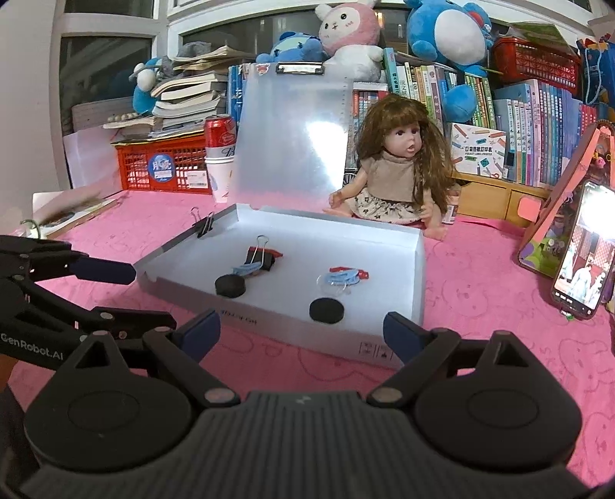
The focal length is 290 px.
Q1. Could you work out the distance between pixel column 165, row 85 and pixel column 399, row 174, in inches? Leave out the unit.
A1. 22.2

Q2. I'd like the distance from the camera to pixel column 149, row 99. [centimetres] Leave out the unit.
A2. 62.5

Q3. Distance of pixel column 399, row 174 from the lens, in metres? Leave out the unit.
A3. 0.456

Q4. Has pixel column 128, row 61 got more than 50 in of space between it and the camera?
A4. No

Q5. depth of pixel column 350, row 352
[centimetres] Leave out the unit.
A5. 21.4

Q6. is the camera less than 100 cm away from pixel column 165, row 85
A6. Yes

